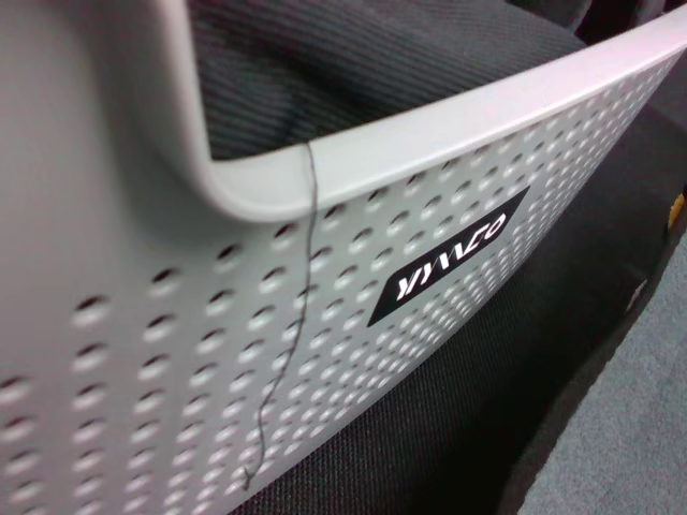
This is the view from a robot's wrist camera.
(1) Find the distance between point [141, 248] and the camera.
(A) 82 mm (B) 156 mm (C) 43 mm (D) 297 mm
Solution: A
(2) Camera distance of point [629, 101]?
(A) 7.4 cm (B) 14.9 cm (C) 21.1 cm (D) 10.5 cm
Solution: C
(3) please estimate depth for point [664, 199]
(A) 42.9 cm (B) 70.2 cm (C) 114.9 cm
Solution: A
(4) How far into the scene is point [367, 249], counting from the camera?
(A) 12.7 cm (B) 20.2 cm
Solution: A
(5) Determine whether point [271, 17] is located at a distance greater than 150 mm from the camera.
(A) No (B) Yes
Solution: A
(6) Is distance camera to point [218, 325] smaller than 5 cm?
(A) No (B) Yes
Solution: A
